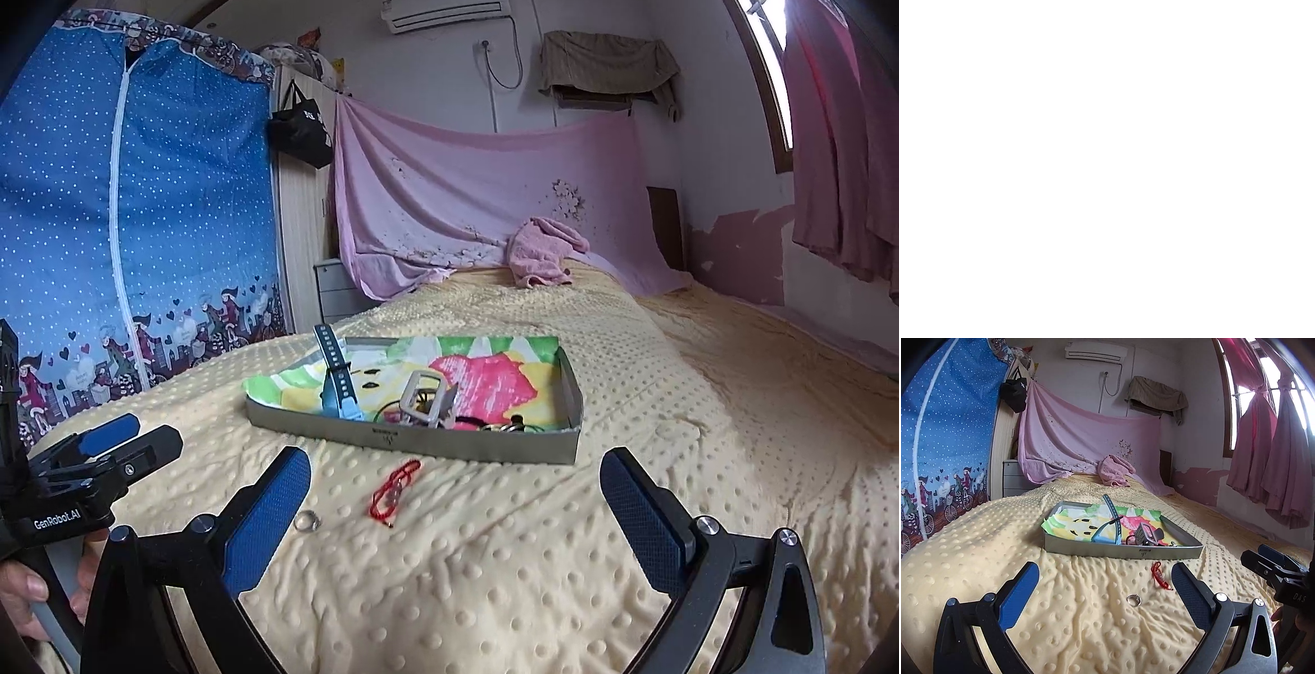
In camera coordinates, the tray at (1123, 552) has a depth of 28 cm.
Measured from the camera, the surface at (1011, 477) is 127 cm away.
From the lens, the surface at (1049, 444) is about 140 cm away.
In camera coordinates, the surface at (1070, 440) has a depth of 151 cm.
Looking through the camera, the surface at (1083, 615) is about 16 cm away.
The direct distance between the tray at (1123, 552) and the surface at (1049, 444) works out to 150 cm.
